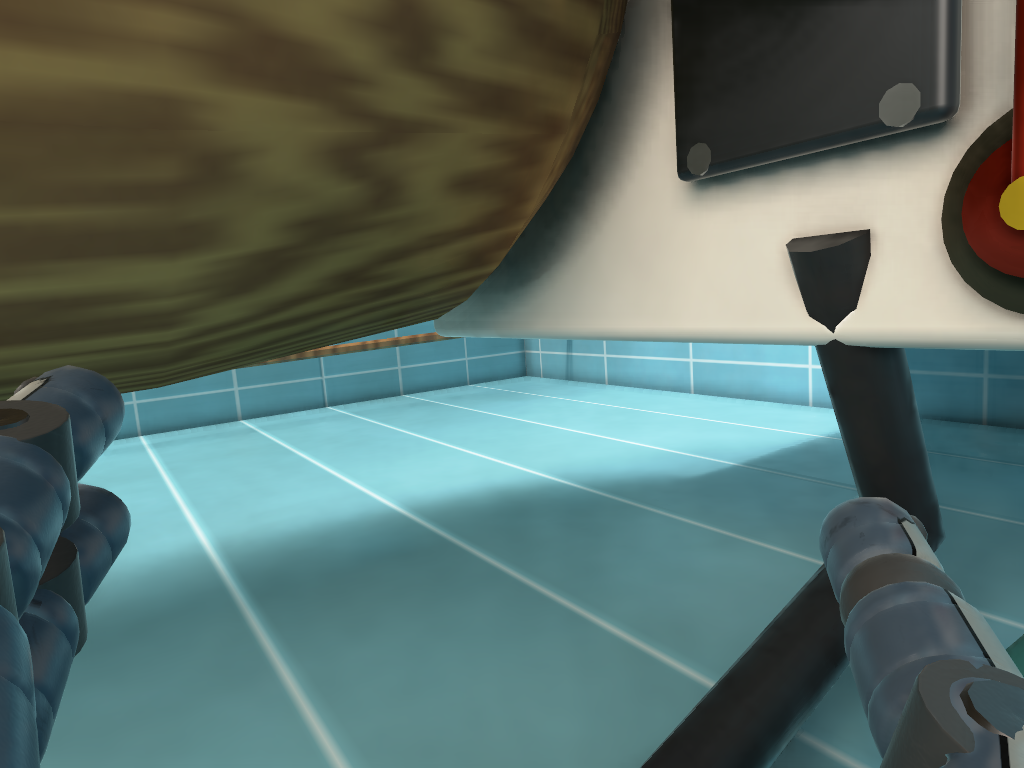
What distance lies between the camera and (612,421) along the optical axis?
1292 mm

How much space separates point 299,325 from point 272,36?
19.4cm

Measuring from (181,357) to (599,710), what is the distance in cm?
33.5

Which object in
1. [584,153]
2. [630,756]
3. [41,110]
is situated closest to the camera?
[41,110]

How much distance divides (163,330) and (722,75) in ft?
1.085

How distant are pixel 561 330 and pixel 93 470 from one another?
105.6 cm

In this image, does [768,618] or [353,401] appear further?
[353,401]

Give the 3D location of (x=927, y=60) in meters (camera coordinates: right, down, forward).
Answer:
(0.173, -0.135, 0.273)

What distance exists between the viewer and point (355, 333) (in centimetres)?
49.9

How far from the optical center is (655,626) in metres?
0.504

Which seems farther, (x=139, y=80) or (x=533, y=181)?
(x=533, y=181)

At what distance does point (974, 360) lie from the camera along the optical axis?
3.448ft

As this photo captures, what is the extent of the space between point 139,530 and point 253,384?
33.74 inches

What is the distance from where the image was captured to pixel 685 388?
1.564 metres

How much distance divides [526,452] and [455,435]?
0.732 ft

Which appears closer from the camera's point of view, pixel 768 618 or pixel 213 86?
pixel 213 86

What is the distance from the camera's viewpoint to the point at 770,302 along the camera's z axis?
14.73 inches

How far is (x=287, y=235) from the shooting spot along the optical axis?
0.333 m

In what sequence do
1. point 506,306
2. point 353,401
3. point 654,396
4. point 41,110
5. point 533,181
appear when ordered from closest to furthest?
1. point 41,110
2. point 533,181
3. point 506,306
4. point 654,396
5. point 353,401

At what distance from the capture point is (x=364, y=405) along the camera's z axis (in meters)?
1.737

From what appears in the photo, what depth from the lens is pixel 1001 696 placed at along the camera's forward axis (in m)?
0.075

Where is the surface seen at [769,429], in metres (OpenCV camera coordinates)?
(0.444, 0.078, 1.128)

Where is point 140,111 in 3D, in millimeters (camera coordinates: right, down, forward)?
(-142, -104, 250)
